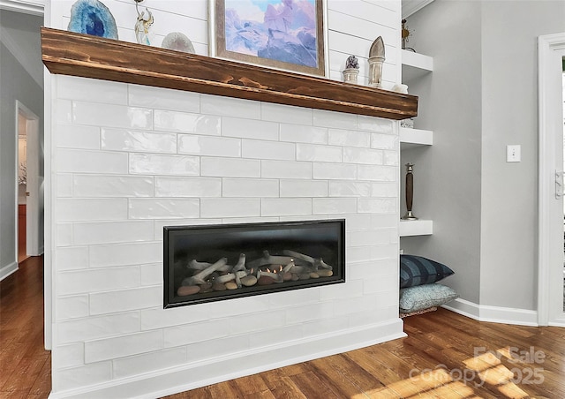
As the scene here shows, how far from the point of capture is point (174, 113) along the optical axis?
4.94 ft

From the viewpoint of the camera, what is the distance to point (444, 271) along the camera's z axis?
8.25 feet

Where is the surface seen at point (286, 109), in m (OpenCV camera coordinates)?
(0.02, -0.48, 1.77)

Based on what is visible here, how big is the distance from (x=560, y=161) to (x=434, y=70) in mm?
1166

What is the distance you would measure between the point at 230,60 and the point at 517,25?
205 cm

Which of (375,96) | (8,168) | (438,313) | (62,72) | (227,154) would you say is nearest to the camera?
(62,72)

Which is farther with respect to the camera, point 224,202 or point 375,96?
point 375,96

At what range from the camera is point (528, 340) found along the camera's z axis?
2.04m

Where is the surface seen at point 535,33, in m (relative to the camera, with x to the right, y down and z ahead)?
(1.71, -1.12, 2.25)

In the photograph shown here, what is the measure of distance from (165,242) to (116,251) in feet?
0.65

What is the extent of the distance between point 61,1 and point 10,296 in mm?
2668

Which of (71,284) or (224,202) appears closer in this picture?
(71,284)

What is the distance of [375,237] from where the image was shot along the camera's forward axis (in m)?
2.05

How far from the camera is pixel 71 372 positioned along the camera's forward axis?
136 cm

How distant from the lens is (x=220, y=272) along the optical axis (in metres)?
1.66

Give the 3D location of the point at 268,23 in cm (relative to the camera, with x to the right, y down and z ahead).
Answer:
(-7, -93, 177)

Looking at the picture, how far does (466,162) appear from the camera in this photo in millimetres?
2520

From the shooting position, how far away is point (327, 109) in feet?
6.14

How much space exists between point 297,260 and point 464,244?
1462 millimetres

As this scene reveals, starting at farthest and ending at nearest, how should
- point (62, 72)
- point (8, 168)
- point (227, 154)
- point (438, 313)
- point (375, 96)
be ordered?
point (8, 168) → point (438, 313) → point (375, 96) → point (227, 154) → point (62, 72)

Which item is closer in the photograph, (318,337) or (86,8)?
(86,8)

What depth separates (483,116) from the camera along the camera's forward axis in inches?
94.6

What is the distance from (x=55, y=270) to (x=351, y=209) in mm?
1476
